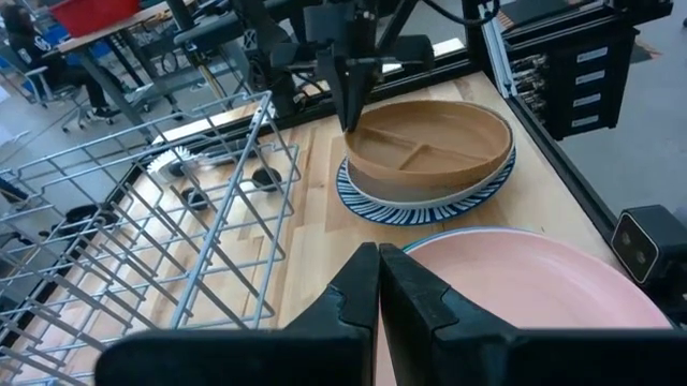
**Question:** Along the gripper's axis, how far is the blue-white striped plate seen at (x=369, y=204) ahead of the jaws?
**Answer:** Estimated 267 mm.

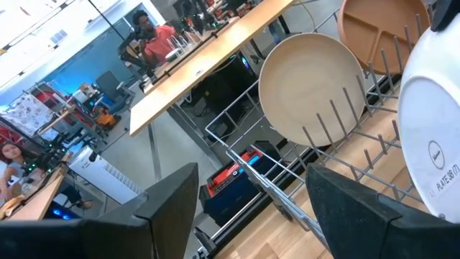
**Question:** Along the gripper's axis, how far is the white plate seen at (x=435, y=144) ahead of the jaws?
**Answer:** Estimated 78 mm.

